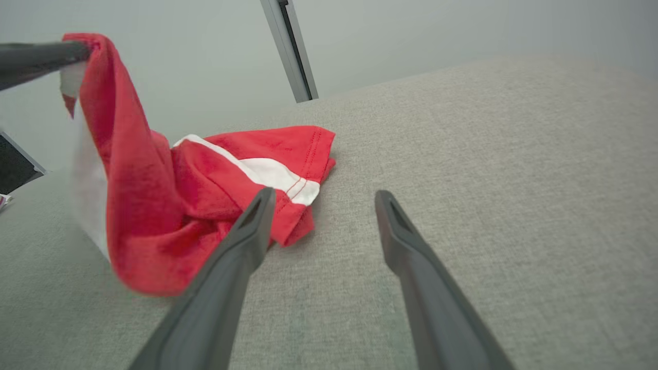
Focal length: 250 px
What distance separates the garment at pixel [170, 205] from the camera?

~6.5 inches

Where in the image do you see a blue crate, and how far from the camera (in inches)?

not found

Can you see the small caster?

no

